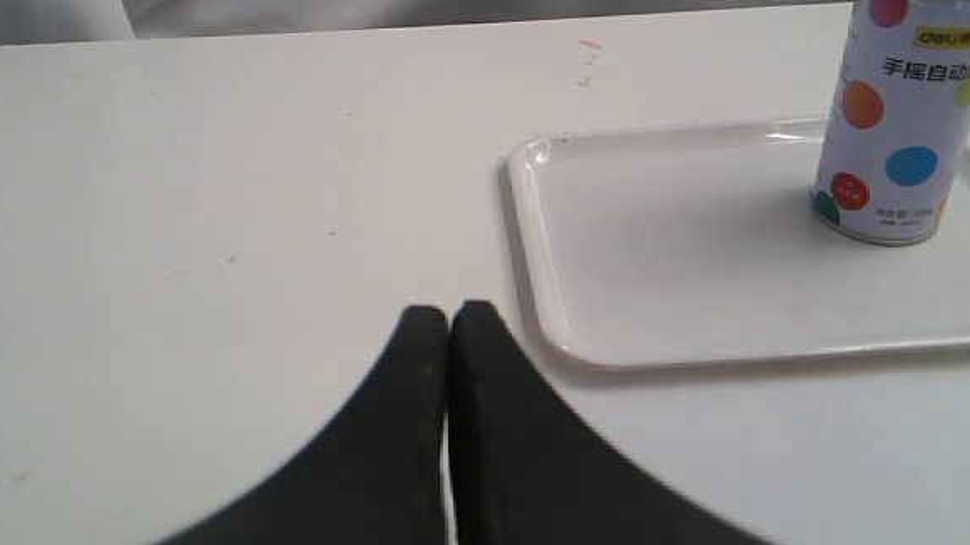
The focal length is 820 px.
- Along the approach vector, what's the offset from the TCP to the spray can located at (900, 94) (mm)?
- That'd be 268 millimeters.
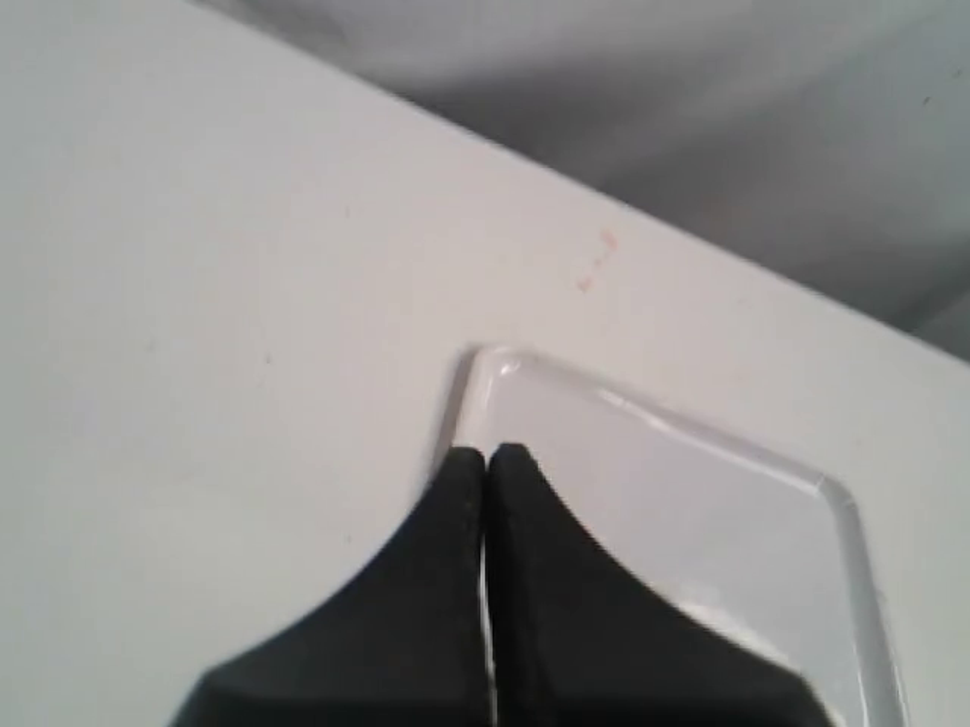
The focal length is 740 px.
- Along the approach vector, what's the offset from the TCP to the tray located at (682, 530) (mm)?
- That'd be 254 millimeters.
